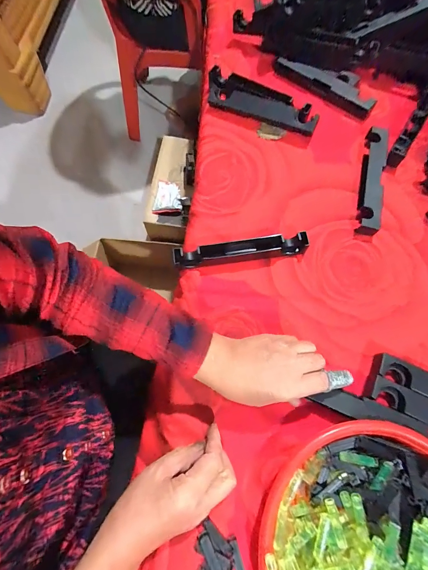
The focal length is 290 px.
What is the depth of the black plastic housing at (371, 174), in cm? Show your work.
Endpoints: (377, 127), (366, 235)
Actual size ≈ 18.0 cm
Apparent size = √((377 − 366)² + (235 − 127)²) = 109 px
Depth = focal length × actual size ÷ apparent size = 290 × 18.0 ÷ 109 = 47.9 cm
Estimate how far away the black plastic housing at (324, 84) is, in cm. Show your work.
Endpoints: (276, 58), (371, 110)
Actual size ≈ 20.9 cm
Apparent size = √((371 − 276)² + (110 − 58)²) = 108 px
Depth = focal length × actual size ÷ apparent size = 290 × 20.9 ÷ 108 = 56.1 cm
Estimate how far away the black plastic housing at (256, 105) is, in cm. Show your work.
Endpoints: (208, 83), (315, 128)
Actual size ≈ 21.3 cm
Apparent size = √((315 − 208)² + (128 − 83)²) = 116 px
Depth = focal length × actual size ÷ apparent size = 290 × 21.3 ÷ 116 = 53.2 cm
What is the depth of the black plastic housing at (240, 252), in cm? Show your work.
Endpoints: (173, 259), (308, 242)
Actual size ≈ 20.3 cm
Apparent size = √((308 − 173)² + (259 − 242)²) = 136 px
Depth = focal length × actual size ÷ apparent size = 290 × 20.3 ÷ 136 = 43.3 cm
